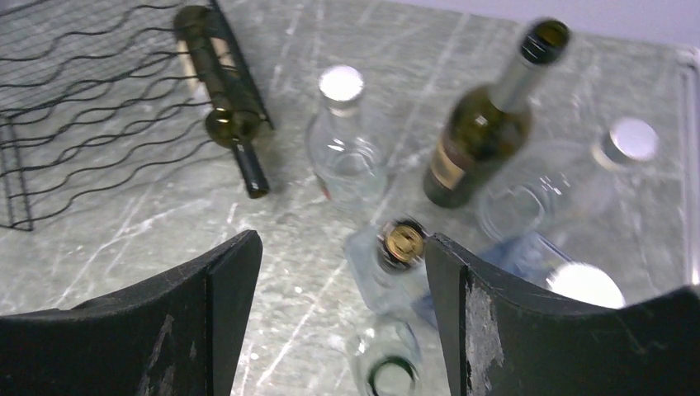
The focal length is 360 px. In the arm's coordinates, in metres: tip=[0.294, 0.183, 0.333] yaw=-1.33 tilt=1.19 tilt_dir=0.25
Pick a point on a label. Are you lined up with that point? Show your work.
Label: at (451, 162)
Going straight down, the gripper lands at: (355, 276)
Error right in the image: about 0.093 m
Error up in the image: about 0.113 m
Image right, in the arm's axes = (cos(yaw), sin(yaw)) = (cos(-1.33), sin(-1.33)) = (0.238, -0.971)
Image up, in the arm's axes = (-sin(yaw), cos(yaw)) = (0.971, 0.238)
Move = error right * image right + error up * image up = 0.093 * (0.238, -0.971) + 0.113 * (0.971, 0.238) = (0.132, -0.063) m
New position = tip + move = (0.294, 0.183) + (0.132, -0.063) = (0.426, 0.120) m
Distance to move = sqrt(0.132^2 + (-0.063)^2) = 0.146 m
Lined up (within 0.02 m)? 0.146 >= 0.02, so no
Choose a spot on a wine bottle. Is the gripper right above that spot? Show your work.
Wine bottle: at (237, 115)
Going straight down, the gripper lands at: (355, 276)
Error right in the image: about -0.157 m
Error up in the image: about 0.214 m
Image right, in the arm's axes = (cos(yaw), sin(yaw)) = (cos(-1.33), sin(-1.33)) = (0.238, -0.971)
Image up, in the arm's axes = (-sin(yaw), cos(yaw)) = (0.971, 0.238)
Move = error right * image right + error up * image up = -0.157 * (0.238, -0.971) + 0.214 * (0.971, 0.238) = (0.170, 0.203) m
New position = tip + move = (0.294, 0.183) + (0.170, 0.203) = (0.464, 0.386) m
Distance to move = sqrt(0.170^2 + 0.203^2) = 0.265 m
Lined up (within 0.02 m)? 0.265 >= 0.02, so no
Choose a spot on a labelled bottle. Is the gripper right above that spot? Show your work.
Labelled bottle: at (565, 193)
Going straight down, the gripper lands at: (355, 276)
Error right in the image: about 0.196 m
Error up in the image: about 0.077 m
Image right, in the arm's axes = (cos(yaw), sin(yaw)) = (cos(-1.33), sin(-1.33)) = (0.238, -0.971)
Image up, in the arm's axes = (-sin(yaw), cos(yaw)) = (0.971, 0.238)
Move = error right * image right + error up * image up = 0.196 * (0.238, -0.971) + 0.077 * (0.971, 0.238) = (0.121, -0.172) m
New position = tip + move = (0.294, 0.183) + (0.121, -0.172) = (0.415, 0.011) m
Distance to move = sqrt(0.121^2 + (-0.172)^2) = 0.210 m
Lined up (within 0.02 m)? 0.210 >= 0.02, so no
